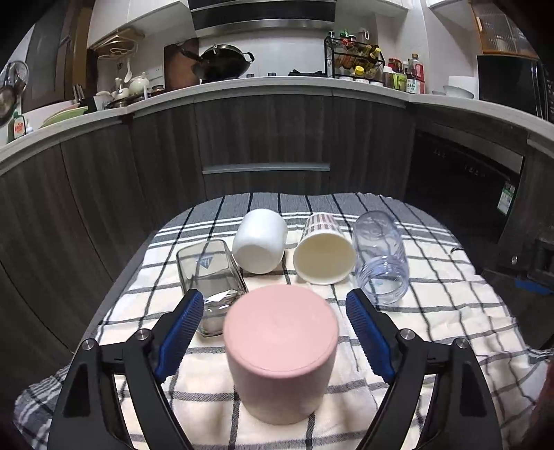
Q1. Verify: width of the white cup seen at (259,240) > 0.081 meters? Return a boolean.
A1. False

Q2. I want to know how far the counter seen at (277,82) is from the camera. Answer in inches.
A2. 27.3

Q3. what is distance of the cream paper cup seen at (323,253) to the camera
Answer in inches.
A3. 9.4

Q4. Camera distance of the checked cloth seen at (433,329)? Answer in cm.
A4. 17.9

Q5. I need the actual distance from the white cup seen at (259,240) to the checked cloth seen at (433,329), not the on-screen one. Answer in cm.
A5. 23.9

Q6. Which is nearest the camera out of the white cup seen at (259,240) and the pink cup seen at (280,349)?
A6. pink cup

